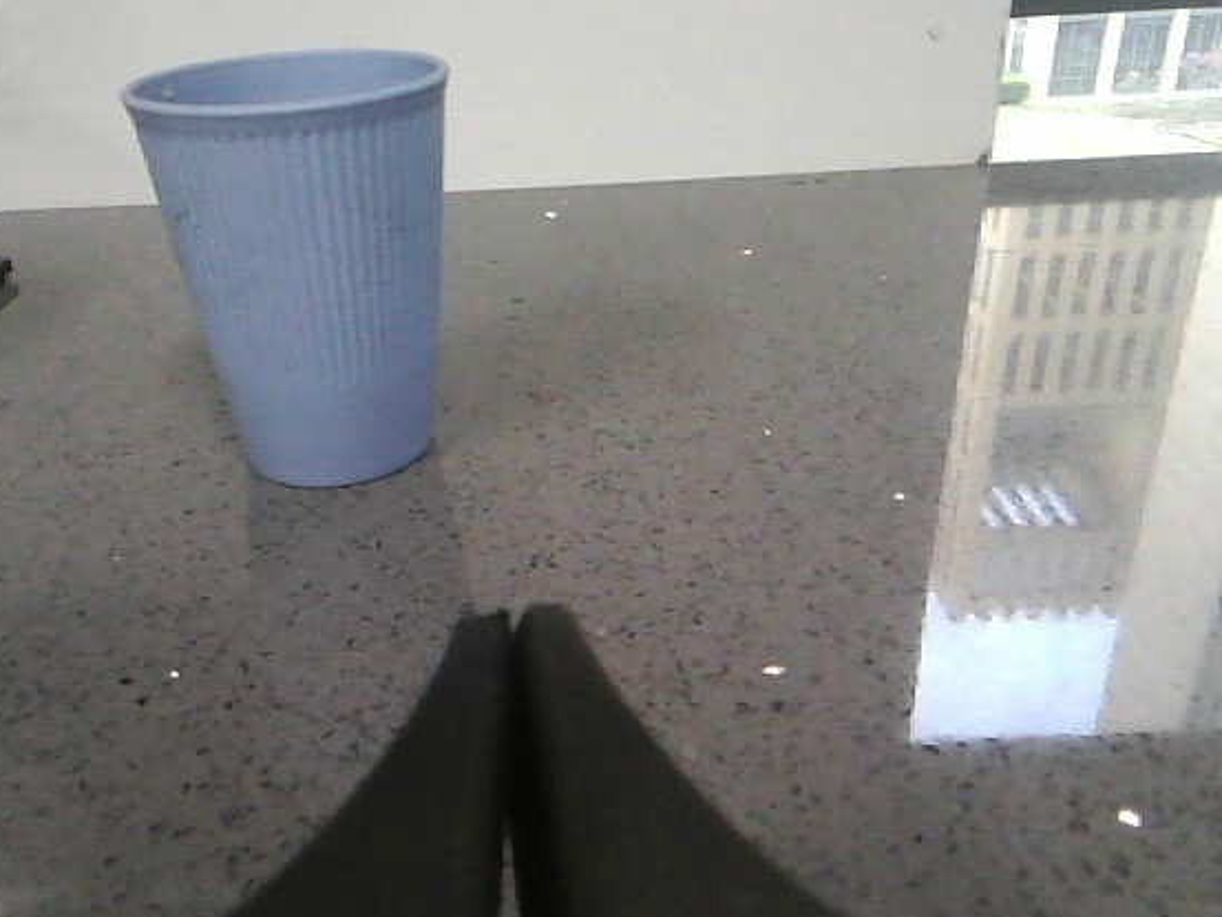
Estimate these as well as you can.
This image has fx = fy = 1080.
Can you tell whether the cup is broader than 1 in?
yes

At what distance from the camera does the speckled counter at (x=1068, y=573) appear?
Depth: 9.9 in.

How far away does the cup sit from the point where this was shot?
10.3 in.

